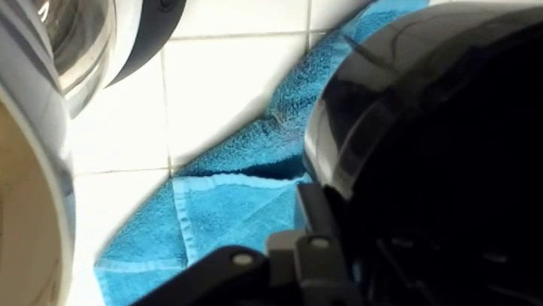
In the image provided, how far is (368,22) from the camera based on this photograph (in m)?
0.42

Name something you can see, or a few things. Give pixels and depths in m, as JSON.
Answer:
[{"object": "bowl", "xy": [424, 58], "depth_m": 0.148}]

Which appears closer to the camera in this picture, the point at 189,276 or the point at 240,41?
the point at 189,276

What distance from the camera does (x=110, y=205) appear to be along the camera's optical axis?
47.2cm

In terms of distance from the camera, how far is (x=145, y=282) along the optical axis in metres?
0.50

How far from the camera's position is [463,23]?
6.09 inches

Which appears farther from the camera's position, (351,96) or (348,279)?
(351,96)

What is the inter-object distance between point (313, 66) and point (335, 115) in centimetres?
25.2

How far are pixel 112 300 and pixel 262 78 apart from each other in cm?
25.2

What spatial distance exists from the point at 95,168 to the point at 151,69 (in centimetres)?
10.0

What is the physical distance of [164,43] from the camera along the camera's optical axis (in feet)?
1.29

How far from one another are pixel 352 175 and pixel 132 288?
0.40 m

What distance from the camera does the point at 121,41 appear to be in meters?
0.35

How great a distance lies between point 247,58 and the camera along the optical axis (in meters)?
0.43

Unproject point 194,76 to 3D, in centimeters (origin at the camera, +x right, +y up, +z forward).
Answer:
(-6.0, 5.9, 42.6)

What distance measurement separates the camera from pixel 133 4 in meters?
0.34

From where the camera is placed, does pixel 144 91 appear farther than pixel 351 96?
Yes

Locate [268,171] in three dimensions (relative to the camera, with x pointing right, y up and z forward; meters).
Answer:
(-0.003, -0.015, 0.454)
